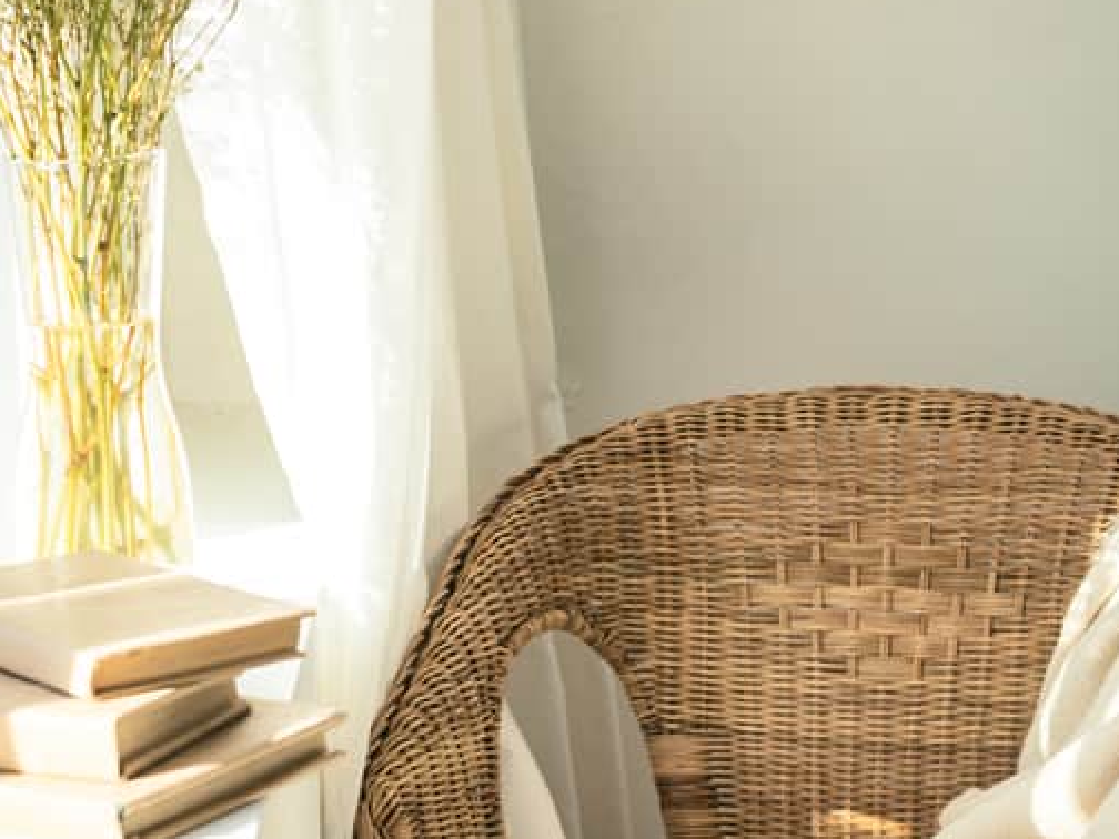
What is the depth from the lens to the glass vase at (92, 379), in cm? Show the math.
Edge pixels: (107, 163), (128, 555)
True span across the line of sight ≈ 26.3 cm
Span in the image = √((128 − 107)² + (555 − 163)²) = 393 px
Focal length ≈ 2190 px
Depth = focal length × true span / span in the image = 2190 × 26.3 / 393 = 146.6 cm
